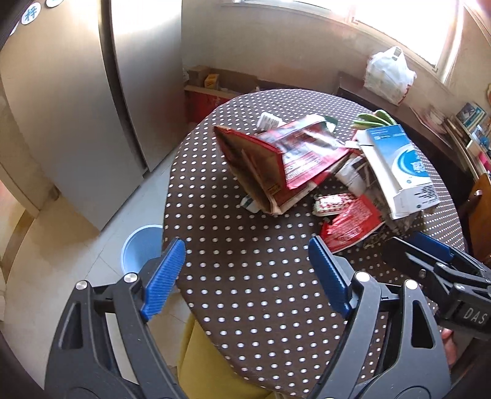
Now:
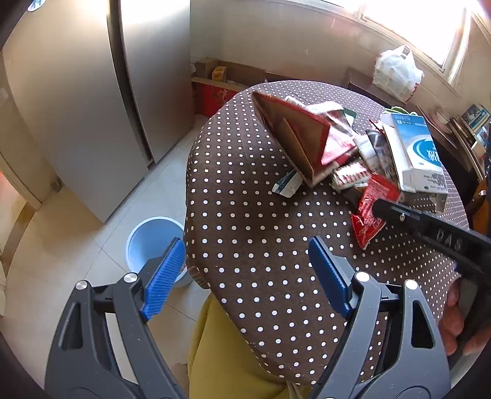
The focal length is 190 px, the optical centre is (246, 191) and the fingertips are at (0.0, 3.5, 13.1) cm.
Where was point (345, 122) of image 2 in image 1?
[327, 135]
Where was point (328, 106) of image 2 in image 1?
[307, 120]
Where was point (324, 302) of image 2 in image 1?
[303, 320]
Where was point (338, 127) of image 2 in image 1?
[317, 142]
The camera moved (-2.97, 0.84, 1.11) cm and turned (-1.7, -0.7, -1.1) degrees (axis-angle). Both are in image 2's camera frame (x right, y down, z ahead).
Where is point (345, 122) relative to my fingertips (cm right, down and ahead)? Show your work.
Same point in image 1: (327, 135)
Lens distortion: too large to triangulate
Depth by eye ≈ 25.0 cm
Right of the camera ≈ 15.1 cm
Down from the camera ≈ -10.5 cm
From the fingertips = (right, down, depth) - fingertips = (15.1, -10.5, 25.0) - (0.0, 3.5, 13.1) = (15.1, -14.0, 11.9) cm
Would the fingertips close on that exact spot? no
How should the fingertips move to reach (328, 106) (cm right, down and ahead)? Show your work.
Same point in image 1: (307, 120)
Lens distortion: too large to triangulate
Depth by eye ≈ 25.0 cm
Right of the camera ≈ 12.4 cm
Down from the camera ≈ -13.0 cm
From the fingertips = (right, down, depth) - fingertips = (12.4, -13.0, 25.0) - (0.0, 3.5, 13.1) = (12.4, -16.5, 11.9) cm
Would the fingertips close on that exact spot? no
